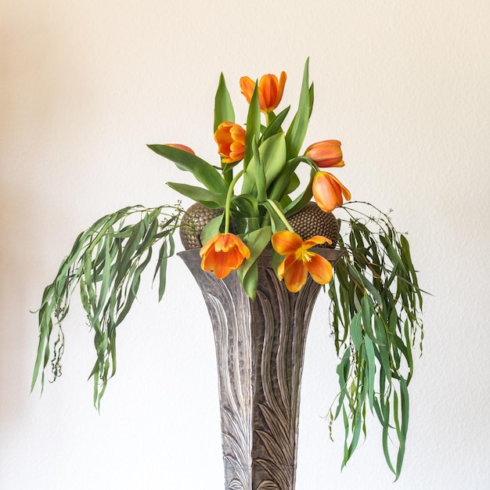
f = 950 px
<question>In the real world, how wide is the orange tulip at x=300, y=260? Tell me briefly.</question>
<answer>Maybe 0.3 ft.</answer>
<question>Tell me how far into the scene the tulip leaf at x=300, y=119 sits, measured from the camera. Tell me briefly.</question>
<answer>Roughly 4.7 ft from the viewpoint.</answer>
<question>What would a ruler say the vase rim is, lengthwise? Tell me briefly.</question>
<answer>I'd put the vase rim at 0.8 ft.</answer>
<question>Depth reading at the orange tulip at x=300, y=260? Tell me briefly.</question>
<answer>About 4.4 ft from the camera.</answer>
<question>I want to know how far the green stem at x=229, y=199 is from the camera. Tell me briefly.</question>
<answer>Looks like 4.5 ft.</answer>
